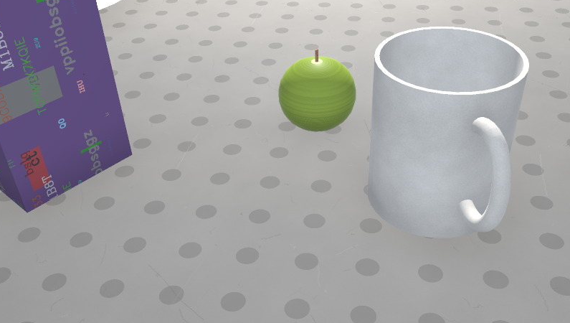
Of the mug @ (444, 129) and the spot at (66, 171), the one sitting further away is the spot at (66, 171).
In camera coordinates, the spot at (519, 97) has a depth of 35 centimetres.
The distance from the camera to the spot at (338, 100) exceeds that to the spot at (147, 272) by 9 centimetres.
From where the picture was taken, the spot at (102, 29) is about 41 centimetres away.
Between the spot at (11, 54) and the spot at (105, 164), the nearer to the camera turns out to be the spot at (11, 54).
